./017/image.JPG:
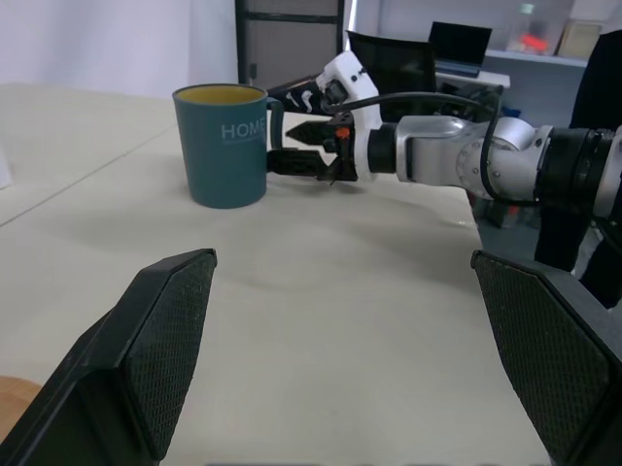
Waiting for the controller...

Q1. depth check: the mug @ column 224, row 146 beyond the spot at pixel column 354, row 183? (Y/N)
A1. N

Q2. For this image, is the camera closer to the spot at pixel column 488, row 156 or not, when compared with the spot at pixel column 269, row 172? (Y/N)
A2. Y

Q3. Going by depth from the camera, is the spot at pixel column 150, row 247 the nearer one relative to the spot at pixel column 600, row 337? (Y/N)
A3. N

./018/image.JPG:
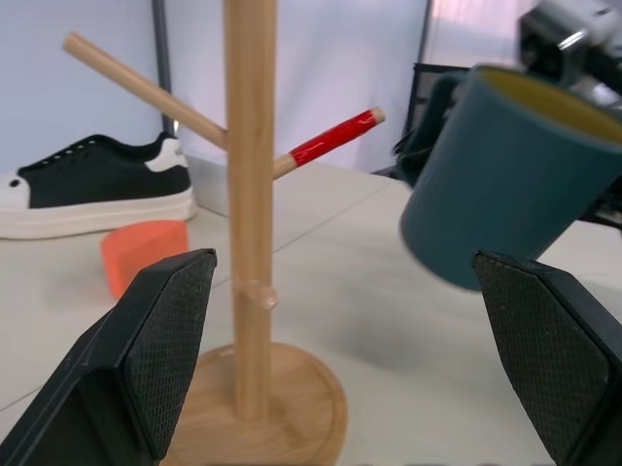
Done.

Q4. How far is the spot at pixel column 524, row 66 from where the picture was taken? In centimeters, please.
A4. About 24 cm from the camera.

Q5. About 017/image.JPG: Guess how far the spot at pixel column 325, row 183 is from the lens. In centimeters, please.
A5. 41 cm.

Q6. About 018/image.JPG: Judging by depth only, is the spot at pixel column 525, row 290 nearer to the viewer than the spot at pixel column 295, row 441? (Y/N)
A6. Y

